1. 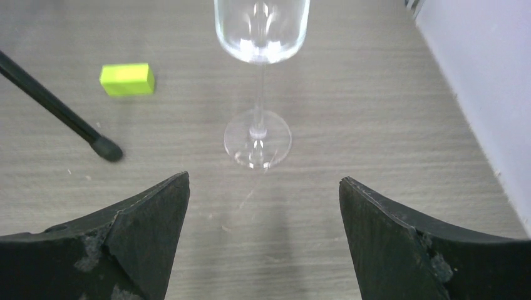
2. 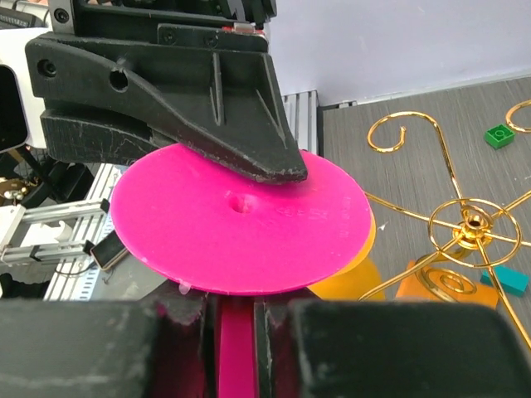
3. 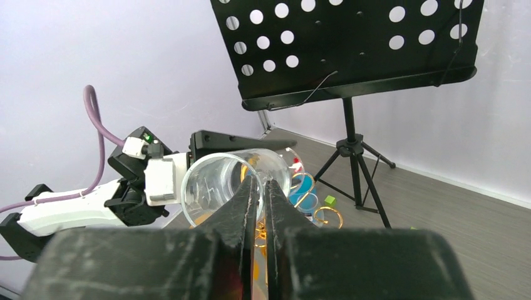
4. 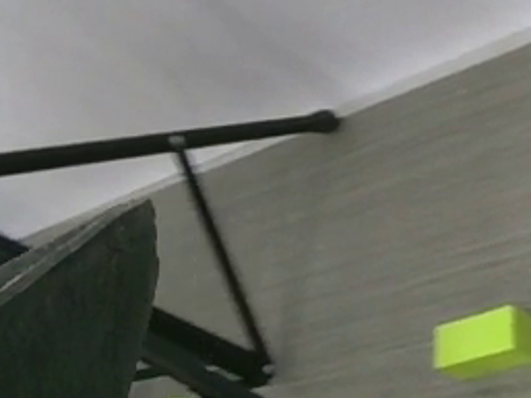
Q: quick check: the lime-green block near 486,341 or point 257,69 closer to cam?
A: the lime-green block near 486,341
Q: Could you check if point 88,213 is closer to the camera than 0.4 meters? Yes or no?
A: no
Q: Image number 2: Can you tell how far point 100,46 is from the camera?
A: 0.136 meters
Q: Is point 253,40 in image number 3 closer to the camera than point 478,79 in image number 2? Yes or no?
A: yes
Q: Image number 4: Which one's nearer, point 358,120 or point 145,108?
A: point 358,120
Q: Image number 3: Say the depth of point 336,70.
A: 0.478 meters
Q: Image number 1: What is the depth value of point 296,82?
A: 0.339 meters
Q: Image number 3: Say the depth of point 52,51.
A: 0.669 meters
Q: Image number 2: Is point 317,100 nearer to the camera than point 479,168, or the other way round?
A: point 479,168
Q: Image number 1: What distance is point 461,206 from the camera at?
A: 0.265 meters
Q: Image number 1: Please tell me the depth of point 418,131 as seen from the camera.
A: 0.310 meters
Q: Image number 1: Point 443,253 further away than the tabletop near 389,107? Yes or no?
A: no
